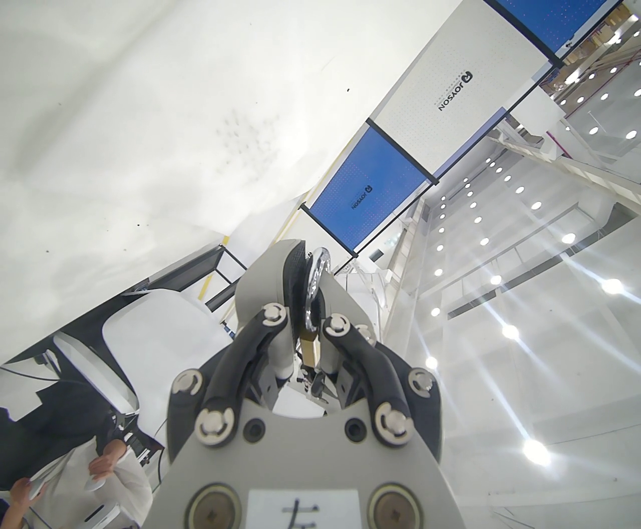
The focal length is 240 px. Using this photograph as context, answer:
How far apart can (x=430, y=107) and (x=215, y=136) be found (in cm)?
311.0

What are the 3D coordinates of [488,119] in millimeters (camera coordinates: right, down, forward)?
(1786, -1466, 2294)

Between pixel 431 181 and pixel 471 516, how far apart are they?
26.564 ft

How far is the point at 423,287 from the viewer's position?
941.0 centimetres

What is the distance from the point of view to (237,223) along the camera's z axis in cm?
42.1

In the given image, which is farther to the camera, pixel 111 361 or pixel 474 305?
pixel 474 305

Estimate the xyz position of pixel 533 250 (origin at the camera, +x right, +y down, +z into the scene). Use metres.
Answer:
(7.140, -0.490, 7.344)

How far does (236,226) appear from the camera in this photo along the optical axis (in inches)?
16.91

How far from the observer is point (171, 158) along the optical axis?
7.43 inches

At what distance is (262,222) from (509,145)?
1102.5 centimetres

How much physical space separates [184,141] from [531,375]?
29.027 ft

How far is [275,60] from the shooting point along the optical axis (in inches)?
7.57

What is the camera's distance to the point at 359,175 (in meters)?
3.255

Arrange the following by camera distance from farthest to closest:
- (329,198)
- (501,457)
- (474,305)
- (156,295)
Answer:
(474,305) → (501,457) → (329,198) → (156,295)

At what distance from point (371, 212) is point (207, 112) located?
3.437 m

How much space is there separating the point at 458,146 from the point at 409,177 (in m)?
0.593

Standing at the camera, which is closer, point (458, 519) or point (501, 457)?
point (458, 519)

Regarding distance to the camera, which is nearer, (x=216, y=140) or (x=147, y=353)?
(x=216, y=140)

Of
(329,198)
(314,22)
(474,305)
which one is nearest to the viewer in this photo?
(314,22)

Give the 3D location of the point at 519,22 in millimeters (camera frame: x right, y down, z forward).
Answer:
(1846, -2150, 1820)

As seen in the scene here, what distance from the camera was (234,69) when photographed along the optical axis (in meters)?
0.168

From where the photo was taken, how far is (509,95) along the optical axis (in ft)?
6.937

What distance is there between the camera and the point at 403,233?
10.275m
